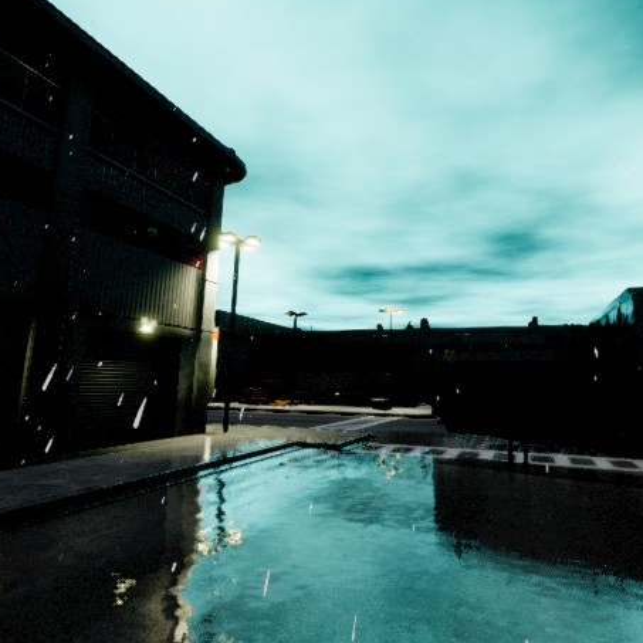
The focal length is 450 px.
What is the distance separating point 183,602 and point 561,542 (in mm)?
6360

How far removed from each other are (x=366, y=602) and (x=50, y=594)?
162 inches

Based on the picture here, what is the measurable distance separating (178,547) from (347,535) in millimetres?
2914

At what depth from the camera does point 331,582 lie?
655cm

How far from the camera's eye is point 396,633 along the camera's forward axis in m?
5.19

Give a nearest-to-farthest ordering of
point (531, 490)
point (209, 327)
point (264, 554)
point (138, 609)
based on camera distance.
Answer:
point (138, 609)
point (264, 554)
point (531, 490)
point (209, 327)

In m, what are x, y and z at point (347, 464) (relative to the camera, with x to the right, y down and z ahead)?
(0.97, 4.93, 15.89)

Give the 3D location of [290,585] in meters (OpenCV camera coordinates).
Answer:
(-0.39, 3.63, 6.49)

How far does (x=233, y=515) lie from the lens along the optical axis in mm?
9866

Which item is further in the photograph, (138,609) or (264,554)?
(264,554)

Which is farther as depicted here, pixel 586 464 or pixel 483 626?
pixel 586 464

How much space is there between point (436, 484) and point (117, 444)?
12.8 meters

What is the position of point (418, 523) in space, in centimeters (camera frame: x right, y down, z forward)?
(201, 408, 924)

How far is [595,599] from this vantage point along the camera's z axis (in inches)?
230

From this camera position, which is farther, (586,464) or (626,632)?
(586,464)

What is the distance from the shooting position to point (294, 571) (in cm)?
697

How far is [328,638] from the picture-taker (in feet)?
16.9

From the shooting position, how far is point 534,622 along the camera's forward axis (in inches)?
210

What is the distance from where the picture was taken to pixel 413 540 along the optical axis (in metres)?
8.24

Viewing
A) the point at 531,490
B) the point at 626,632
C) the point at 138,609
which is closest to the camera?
the point at 626,632

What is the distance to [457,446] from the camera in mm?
20713

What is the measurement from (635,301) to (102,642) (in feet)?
221

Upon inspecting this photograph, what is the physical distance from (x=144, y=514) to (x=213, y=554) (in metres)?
3.02
